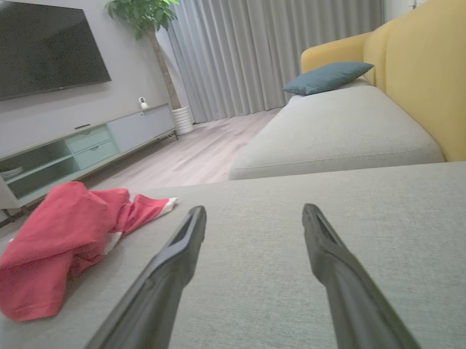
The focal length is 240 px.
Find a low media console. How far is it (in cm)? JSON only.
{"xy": [59, 160], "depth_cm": 197.3}
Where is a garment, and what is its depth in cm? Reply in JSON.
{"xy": [66, 234], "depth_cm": 29.4}
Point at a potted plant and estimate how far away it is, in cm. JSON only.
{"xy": [147, 15], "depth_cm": 295.0}
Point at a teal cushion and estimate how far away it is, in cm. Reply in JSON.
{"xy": [324, 79], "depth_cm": 154.1}
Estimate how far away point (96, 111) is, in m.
2.616
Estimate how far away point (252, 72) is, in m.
3.639
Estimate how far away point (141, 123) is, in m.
2.693
